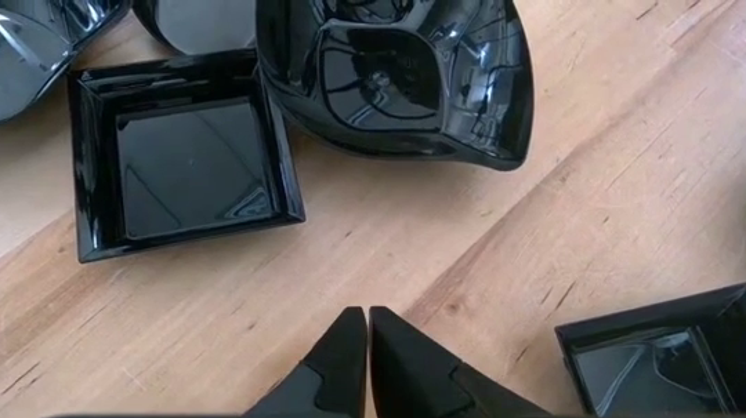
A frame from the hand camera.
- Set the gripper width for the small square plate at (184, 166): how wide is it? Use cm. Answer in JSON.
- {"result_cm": 6.3}
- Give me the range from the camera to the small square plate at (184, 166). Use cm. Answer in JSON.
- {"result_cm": 14.4}
